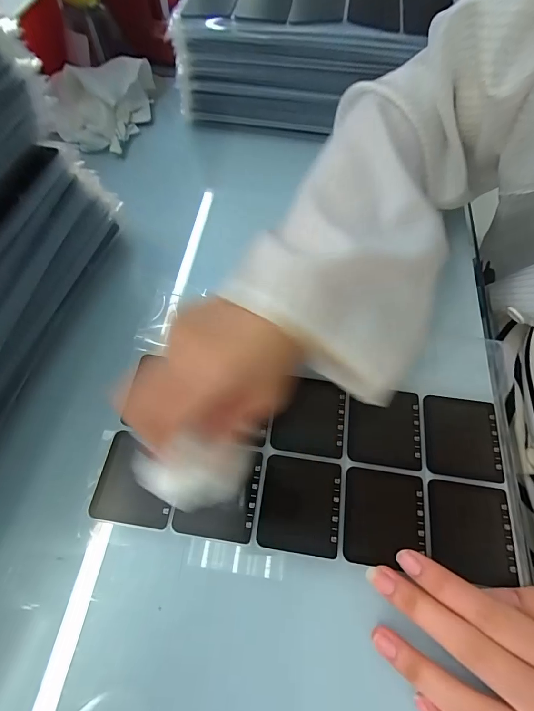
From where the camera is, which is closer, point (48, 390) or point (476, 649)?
point (476, 649)

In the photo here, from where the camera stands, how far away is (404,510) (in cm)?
22.3

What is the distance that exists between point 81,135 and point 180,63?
129 millimetres

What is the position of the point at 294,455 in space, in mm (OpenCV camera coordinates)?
(19, 68, 238)

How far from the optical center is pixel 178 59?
35.1cm

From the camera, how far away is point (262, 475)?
23.2 centimetres

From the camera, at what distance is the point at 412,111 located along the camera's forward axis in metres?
0.24

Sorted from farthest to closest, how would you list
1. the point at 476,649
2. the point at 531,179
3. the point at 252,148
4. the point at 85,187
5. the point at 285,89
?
the point at 252,148 → the point at 285,89 → the point at 85,187 → the point at 531,179 → the point at 476,649

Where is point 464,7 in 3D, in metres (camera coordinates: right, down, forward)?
(0.117, -0.206, 0.206)

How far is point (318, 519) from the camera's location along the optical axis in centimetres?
22.0

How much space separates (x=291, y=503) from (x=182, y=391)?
0.338 ft

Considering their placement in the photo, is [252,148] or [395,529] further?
[252,148]

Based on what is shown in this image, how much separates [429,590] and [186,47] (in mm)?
484

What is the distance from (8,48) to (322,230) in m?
0.22

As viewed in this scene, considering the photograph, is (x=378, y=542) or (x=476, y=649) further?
(x=378, y=542)

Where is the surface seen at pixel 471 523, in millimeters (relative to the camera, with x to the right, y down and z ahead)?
(128, 106, 219)

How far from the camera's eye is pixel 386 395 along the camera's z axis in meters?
0.23

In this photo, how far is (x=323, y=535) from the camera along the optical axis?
0.707 ft

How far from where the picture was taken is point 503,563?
0.685 ft

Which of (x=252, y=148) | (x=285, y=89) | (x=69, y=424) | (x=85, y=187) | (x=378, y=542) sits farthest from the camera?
(x=252, y=148)

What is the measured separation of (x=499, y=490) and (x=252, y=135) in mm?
417

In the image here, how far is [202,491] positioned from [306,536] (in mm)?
70

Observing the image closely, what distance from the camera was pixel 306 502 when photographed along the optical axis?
22.5 centimetres
